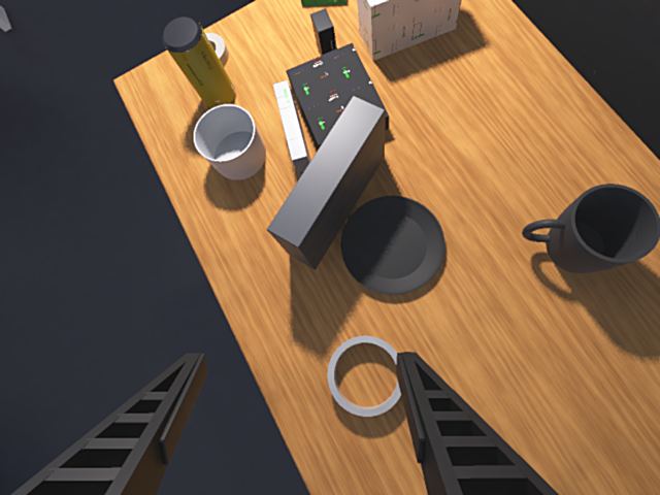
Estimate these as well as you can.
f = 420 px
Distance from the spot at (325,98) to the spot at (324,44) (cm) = 8.8
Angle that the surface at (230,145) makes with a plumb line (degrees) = 90
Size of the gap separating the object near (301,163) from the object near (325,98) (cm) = 0.6
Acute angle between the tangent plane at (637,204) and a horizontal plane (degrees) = 89
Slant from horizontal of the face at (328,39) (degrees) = 90
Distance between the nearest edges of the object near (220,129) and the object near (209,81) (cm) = 4.2
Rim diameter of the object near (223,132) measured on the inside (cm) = 8.2
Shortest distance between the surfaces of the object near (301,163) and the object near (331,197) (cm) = 2.4
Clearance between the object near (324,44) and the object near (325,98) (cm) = 1.2
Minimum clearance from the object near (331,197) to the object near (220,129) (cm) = 10.5
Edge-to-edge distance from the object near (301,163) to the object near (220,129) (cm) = 3.8
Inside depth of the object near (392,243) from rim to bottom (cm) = 0.9
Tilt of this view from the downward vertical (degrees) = 17
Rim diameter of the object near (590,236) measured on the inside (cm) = 7.9
